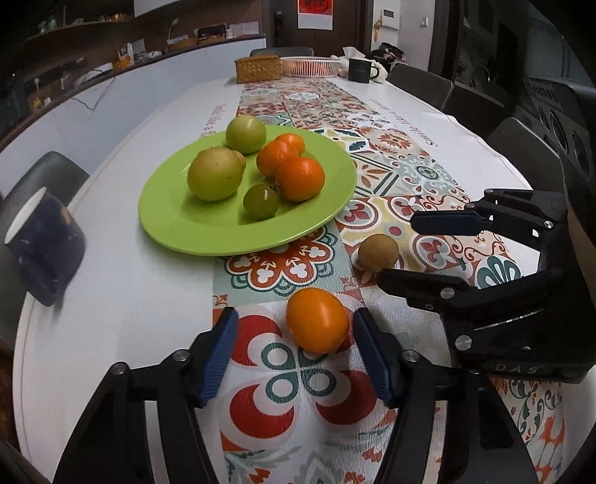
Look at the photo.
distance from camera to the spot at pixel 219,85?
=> The depth of the spot at pixel 219,85 is 0.666m.
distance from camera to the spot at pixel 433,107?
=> The depth of the spot at pixel 433,107 is 0.523m.
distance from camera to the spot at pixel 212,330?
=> The depth of the spot at pixel 212,330 is 0.094m.
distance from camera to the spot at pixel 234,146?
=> The depth of the spot at pixel 234,146 is 0.236m.
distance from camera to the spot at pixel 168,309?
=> The depth of the spot at pixel 168,309 is 0.141m.
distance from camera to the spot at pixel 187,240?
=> The depth of the spot at pixel 187,240 is 0.153m.
